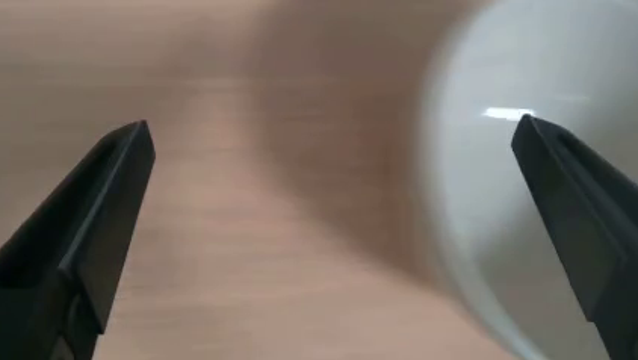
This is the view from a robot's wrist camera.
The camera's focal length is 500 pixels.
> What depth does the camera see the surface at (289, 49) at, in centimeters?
22.3
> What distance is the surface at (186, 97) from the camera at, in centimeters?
21.3
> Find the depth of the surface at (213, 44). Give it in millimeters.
216
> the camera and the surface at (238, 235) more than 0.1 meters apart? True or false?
true
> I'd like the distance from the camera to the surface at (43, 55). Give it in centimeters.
19.4
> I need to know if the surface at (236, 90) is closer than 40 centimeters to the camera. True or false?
true
